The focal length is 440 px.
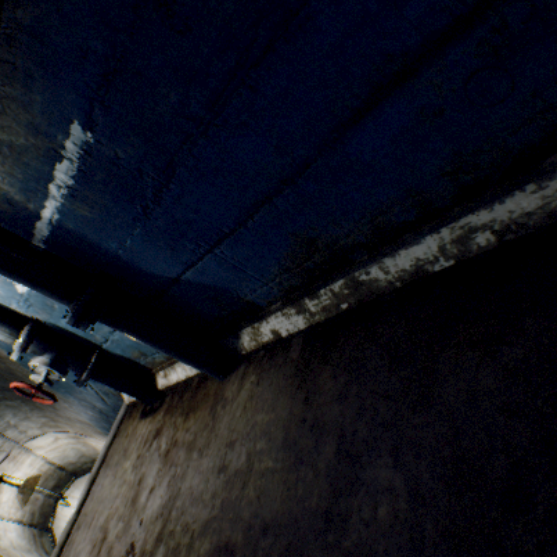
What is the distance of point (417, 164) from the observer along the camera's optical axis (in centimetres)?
129

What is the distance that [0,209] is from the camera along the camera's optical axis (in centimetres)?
218

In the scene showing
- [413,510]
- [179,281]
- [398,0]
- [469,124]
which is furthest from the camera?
[179,281]

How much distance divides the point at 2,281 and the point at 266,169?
2339 millimetres

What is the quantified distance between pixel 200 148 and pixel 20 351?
259 centimetres

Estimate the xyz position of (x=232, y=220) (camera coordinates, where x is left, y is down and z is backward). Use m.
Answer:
(0.18, -0.24, -1.77)

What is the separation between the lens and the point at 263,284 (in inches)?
83.3

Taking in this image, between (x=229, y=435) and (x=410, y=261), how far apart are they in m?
1.35

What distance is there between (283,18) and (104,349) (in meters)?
3.11

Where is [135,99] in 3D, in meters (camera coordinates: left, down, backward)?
(0.46, -0.58, -1.37)

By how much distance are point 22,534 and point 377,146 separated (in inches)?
332

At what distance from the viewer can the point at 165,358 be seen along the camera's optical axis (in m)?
3.36

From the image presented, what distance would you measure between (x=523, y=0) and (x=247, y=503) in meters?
1.93

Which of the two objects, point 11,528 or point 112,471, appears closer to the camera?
point 112,471

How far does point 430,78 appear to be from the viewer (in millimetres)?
1058

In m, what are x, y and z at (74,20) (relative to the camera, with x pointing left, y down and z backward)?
(0.57, -0.73, -1.18)

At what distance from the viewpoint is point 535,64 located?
96 cm

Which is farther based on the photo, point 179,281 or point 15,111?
point 179,281

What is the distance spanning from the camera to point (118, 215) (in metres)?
1.95

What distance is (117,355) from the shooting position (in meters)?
3.60

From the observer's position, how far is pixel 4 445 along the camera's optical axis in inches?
259

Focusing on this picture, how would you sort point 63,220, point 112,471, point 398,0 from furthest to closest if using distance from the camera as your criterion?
point 112,471 > point 63,220 > point 398,0
